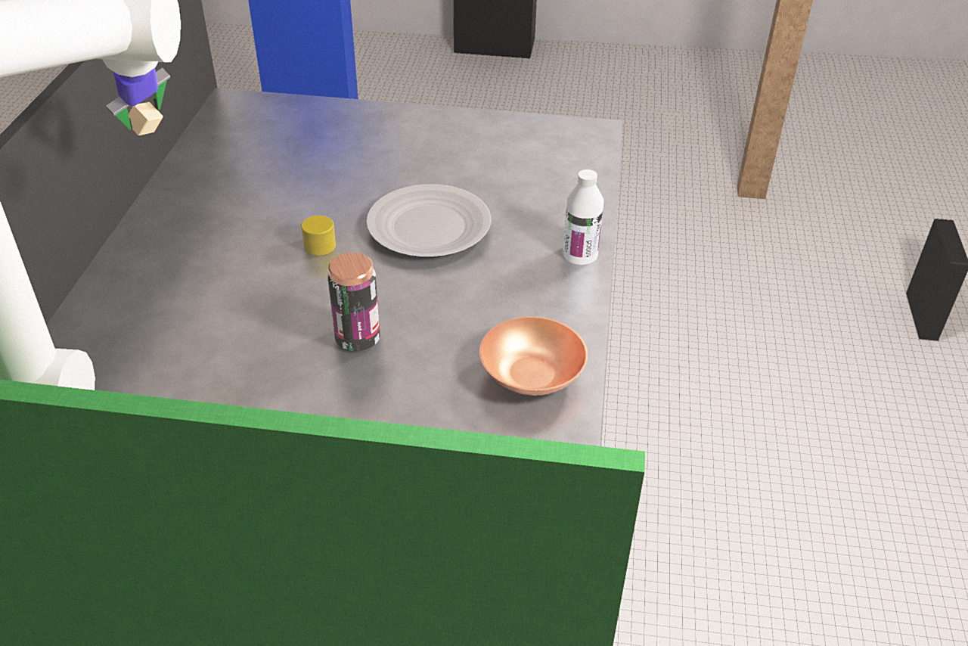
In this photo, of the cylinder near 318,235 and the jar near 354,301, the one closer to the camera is the jar.
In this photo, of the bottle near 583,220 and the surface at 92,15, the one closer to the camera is the surface at 92,15.
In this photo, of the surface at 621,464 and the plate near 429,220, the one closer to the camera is the surface at 621,464.
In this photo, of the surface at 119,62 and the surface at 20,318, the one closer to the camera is the surface at 20,318.
